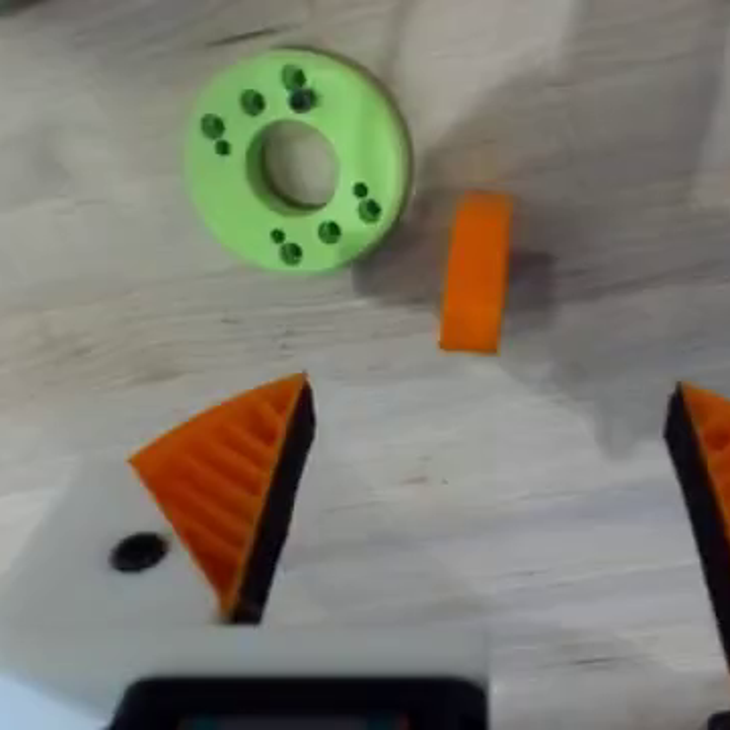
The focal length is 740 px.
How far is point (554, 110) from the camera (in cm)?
29.9
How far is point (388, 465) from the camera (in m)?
0.36
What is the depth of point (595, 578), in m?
0.38
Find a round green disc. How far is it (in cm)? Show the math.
Location: (290, 84)
Edge pixels: (185, 161), (408, 161)
Size in pixels = 408 − 185 = 223 px
Actual size ≈ 9.0 cm
Depth = focal length × actual size / size in pixels = 740 × 9.0 / 223 = 29.9 cm
